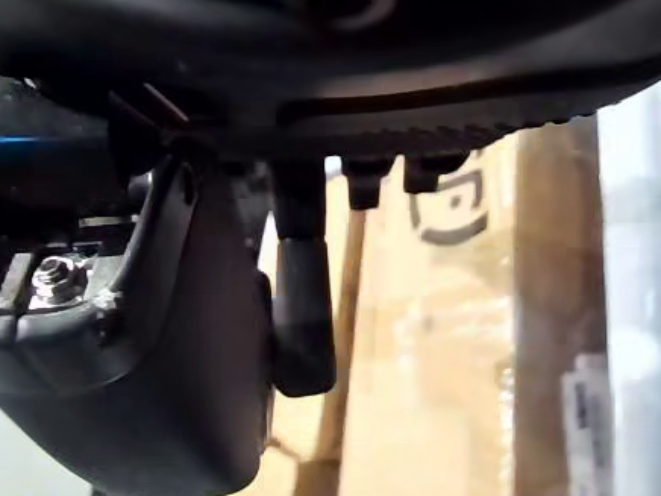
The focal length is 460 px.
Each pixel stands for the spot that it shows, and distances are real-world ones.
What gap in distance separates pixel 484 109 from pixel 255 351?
56 mm

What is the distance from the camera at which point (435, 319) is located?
0.242 meters

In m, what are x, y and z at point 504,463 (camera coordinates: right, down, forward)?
(0.073, 0.091, 0.207)

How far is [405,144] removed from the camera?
0.073 m

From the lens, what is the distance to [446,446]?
0.744 ft

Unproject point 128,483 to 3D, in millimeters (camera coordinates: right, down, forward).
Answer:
(-30, 35, 67)

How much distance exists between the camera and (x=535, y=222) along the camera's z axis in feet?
0.722

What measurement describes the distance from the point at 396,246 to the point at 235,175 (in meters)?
0.197

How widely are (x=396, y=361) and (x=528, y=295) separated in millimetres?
79

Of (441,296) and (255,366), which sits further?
(441,296)

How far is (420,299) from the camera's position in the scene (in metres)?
0.252

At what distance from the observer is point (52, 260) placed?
2.06 inches

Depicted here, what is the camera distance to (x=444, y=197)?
0.251 m

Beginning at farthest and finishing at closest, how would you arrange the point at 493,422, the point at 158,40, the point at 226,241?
the point at 493,422 > the point at 226,241 > the point at 158,40

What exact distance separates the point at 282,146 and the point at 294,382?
0.209 feet

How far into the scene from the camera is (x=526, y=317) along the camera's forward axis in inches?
8.39

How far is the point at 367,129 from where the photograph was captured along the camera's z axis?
66 mm

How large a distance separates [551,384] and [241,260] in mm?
187

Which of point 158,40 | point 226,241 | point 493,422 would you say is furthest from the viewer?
point 493,422

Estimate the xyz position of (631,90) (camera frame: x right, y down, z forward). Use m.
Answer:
(0.040, -0.021, 0.065)

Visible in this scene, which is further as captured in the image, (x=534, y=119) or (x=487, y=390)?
(x=487, y=390)

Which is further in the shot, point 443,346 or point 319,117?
point 443,346

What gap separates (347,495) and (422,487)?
2.35 inches
